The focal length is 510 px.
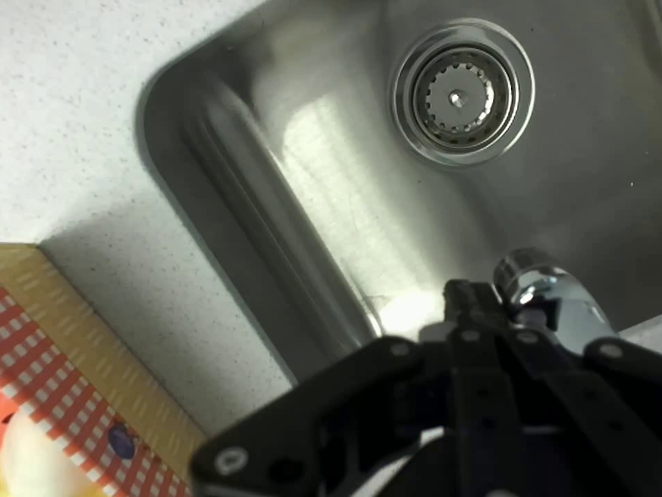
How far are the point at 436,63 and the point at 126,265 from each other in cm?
28.3

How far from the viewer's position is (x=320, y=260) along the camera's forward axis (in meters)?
0.450

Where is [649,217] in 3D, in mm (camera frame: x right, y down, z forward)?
(271, -27, 411)

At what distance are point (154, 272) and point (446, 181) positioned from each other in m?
0.251

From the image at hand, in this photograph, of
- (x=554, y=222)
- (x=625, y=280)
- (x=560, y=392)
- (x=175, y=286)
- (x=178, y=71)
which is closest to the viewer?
(x=560, y=392)

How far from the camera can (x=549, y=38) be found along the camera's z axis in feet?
1.282

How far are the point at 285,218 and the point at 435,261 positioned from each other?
0.463 ft

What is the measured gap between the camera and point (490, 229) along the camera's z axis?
443mm

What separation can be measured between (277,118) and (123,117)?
0.514ft

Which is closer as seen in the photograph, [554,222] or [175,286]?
[175,286]

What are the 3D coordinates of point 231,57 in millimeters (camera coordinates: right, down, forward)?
(-76, -147, 398)

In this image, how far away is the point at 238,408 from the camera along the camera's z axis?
0.344 metres

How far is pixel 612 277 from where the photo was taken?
41.0 cm

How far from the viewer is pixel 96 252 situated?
317 mm

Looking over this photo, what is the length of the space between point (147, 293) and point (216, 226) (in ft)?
0.223

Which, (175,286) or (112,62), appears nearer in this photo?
(112,62)

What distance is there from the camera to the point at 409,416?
12.2cm

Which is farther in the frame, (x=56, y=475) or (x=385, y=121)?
(x=385, y=121)

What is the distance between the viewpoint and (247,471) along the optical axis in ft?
0.279

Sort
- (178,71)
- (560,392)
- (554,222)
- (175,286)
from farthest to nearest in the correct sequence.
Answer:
1. (554,222)
2. (175,286)
3. (178,71)
4. (560,392)

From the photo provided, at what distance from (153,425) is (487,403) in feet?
0.852

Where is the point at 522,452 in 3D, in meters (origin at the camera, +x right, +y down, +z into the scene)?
(0.030, 0.032, 0.077)

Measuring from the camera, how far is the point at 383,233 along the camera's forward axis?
1.491 ft
